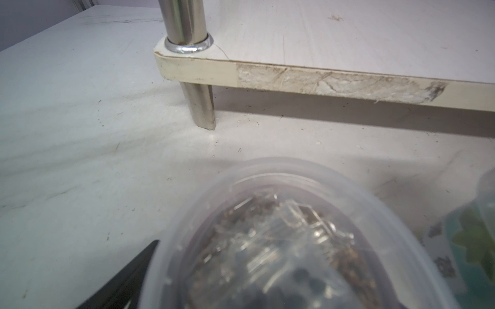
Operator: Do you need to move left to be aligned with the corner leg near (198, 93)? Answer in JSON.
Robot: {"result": true}
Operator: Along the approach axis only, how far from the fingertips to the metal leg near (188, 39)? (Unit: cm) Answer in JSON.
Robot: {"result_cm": 5.8}
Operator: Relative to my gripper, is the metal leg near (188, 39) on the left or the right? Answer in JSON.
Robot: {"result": "left"}
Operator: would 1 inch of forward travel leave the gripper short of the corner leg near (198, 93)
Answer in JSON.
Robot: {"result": true}
